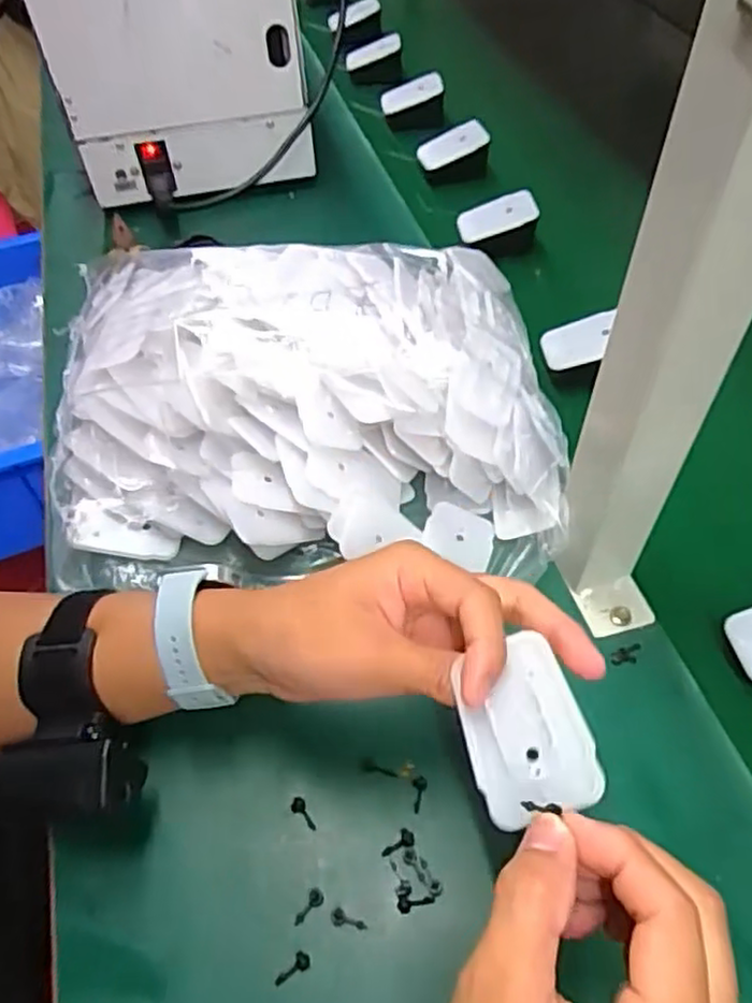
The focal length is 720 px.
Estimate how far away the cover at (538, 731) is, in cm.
27.9
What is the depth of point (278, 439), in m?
0.433
